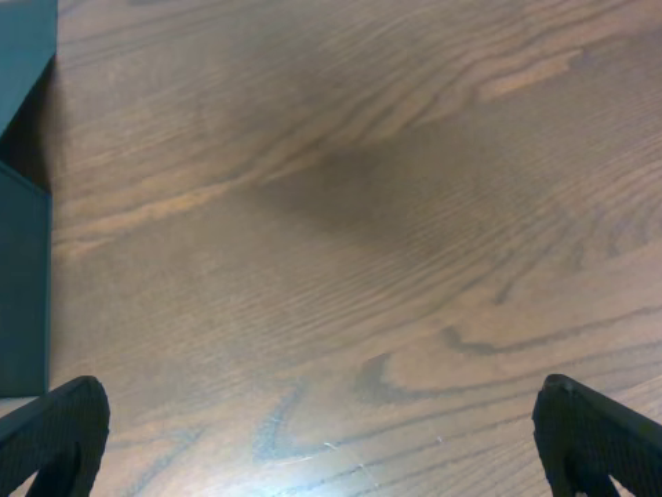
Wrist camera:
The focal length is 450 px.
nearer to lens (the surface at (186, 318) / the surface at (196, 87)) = the surface at (186, 318)
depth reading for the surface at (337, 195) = 41 cm
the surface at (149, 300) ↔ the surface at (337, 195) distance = 19 cm
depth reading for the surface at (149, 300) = 38 cm
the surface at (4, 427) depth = 7 cm
